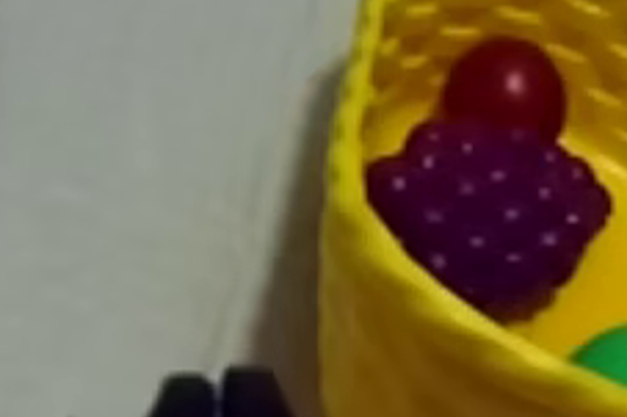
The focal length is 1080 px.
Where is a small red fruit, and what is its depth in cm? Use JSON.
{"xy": [509, 84], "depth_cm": 37.2}
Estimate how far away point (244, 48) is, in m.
0.411
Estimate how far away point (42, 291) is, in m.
0.316
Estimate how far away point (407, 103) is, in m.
0.391
